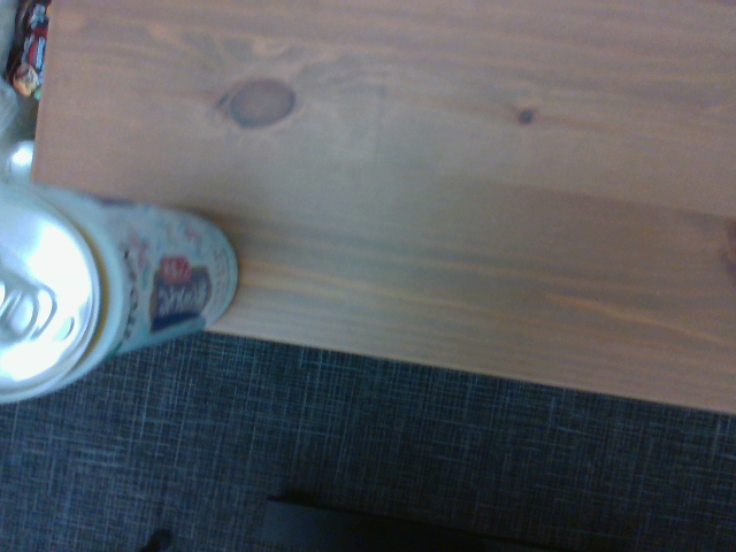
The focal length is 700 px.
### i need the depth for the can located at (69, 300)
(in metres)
Estimated at 0.170 metres.

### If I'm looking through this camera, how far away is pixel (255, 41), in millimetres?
Depth: 302 millimetres.

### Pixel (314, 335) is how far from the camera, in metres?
It's 0.311 metres away.

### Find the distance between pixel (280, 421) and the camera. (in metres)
The camera is 1.048 metres from pixel (280, 421).

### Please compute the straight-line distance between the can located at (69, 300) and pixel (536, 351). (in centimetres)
They're about 20.3 centimetres apart.

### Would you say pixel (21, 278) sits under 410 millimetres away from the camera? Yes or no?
Yes.

